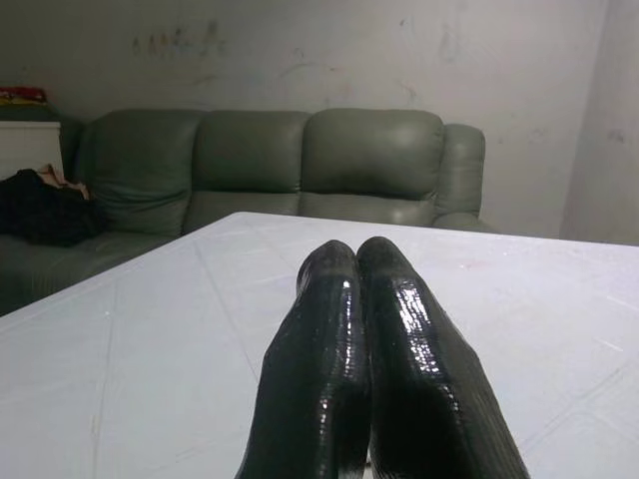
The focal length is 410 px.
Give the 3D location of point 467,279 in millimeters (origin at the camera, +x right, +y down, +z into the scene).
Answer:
(193, 59, 529)

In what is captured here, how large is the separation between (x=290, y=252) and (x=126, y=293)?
240 millimetres

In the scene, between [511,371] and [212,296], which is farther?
[212,296]

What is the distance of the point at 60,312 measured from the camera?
40.9 cm

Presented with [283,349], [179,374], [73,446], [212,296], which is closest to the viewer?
[283,349]

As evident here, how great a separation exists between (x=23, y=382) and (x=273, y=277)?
0.895ft

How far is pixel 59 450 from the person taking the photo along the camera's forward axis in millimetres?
243

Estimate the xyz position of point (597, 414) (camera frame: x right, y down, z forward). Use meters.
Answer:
(0.198, 0.128, 0.289)

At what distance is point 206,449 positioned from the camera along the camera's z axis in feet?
0.807

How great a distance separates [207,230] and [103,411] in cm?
49.8

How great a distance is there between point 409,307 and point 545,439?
26.5 centimetres

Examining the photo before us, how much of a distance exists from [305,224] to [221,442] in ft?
1.926

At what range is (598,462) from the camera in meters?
0.248

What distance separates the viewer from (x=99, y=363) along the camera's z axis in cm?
32.8

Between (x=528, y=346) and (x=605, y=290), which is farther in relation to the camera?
(x=605, y=290)

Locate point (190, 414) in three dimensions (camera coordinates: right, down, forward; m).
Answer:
(-0.088, 0.122, 0.275)

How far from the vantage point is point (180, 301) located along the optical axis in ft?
1.450

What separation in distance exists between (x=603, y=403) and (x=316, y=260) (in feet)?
1.065

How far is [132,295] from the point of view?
45.3 cm

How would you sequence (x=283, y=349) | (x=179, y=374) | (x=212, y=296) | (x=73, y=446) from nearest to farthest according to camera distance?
(x=283, y=349) → (x=73, y=446) → (x=179, y=374) → (x=212, y=296)

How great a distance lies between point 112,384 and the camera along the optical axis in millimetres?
303

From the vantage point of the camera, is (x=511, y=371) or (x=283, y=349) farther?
(x=511, y=371)

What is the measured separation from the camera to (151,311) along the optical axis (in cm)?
41.7
